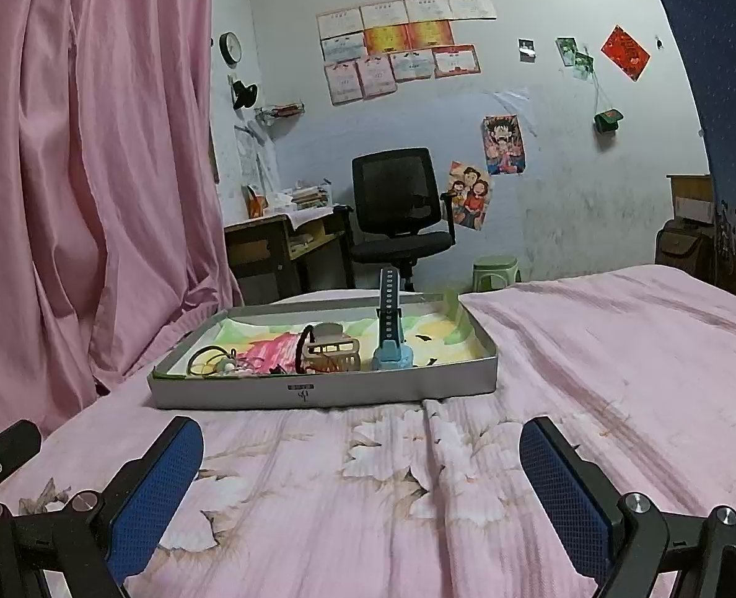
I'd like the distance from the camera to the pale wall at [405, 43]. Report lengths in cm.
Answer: 195.2 centimetres
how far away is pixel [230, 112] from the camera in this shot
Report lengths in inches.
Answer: 65.5 inches
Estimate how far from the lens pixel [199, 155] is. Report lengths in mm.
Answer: 1060 millimetres
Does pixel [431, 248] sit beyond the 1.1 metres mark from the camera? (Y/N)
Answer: Y
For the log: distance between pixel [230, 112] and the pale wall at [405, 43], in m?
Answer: 1.152 metres
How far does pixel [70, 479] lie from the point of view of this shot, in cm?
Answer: 19.9 centimetres
